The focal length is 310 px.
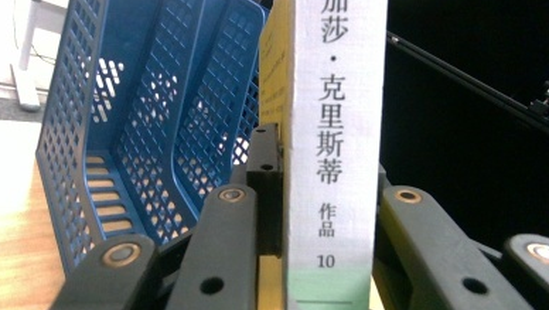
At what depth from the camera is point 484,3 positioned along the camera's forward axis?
1084 millimetres

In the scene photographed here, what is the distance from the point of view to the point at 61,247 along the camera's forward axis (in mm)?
295

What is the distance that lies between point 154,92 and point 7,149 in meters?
0.185

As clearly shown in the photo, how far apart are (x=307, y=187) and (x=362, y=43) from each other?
0.032 meters

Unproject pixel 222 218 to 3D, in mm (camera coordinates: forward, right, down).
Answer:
(68, -11, 14)

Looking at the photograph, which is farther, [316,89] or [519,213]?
[519,213]

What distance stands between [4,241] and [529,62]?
4.621 feet

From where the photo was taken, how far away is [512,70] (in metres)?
1.057

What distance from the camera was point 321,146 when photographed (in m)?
0.064

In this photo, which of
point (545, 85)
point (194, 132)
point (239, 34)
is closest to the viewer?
point (239, 34)

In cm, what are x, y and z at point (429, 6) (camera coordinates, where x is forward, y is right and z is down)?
(119.1, 61.4, -58.9)

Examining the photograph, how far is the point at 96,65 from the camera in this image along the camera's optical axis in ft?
0.834

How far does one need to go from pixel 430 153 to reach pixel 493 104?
28.0 cm

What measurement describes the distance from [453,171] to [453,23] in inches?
22.59

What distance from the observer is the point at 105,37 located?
1.137 ft

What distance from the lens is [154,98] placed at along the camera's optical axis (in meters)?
0.354

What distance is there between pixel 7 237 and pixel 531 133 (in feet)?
4.512

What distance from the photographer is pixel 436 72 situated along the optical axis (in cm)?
119.0

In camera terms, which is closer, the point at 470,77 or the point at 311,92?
the point at 311,92

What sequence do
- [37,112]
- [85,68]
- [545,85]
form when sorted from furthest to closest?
[37,112] > [545,85] > [85,68]

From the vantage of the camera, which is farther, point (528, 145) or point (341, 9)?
point (528, 145)

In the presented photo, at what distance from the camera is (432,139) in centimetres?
122.3

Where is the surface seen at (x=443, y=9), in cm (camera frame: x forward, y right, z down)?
(116.3, 65.6, -56.6)
